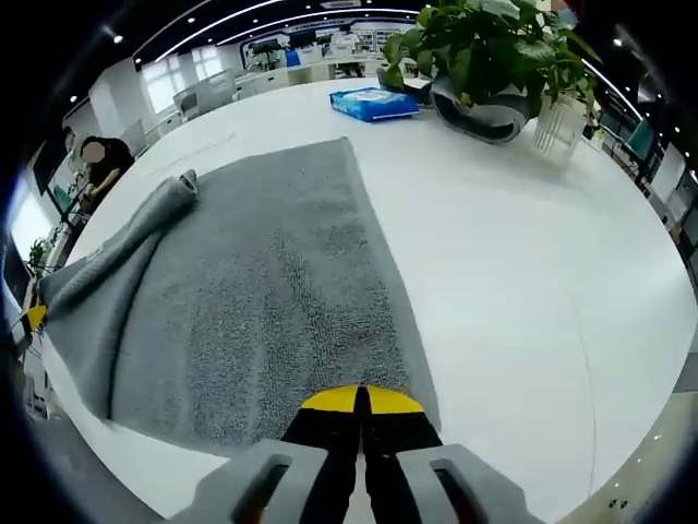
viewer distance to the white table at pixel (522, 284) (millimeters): 150
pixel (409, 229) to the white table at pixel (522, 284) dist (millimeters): 104
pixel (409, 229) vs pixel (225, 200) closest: pixel (409, 229)
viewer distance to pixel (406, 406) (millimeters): 84
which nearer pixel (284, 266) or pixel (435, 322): pixel (435, 322)
